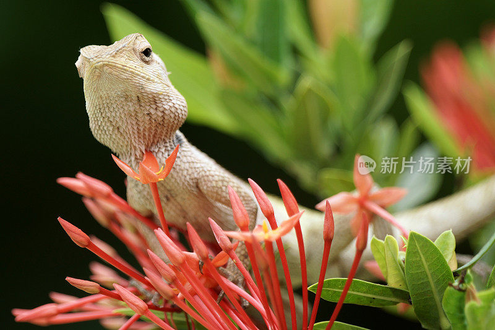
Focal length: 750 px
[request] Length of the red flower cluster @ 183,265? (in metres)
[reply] about 0.098m
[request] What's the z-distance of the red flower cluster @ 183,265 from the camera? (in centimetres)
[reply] about 19.8cm
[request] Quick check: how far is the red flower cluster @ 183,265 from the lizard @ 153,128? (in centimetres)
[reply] about 4.4cm
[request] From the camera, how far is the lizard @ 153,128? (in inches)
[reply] about 8.6in
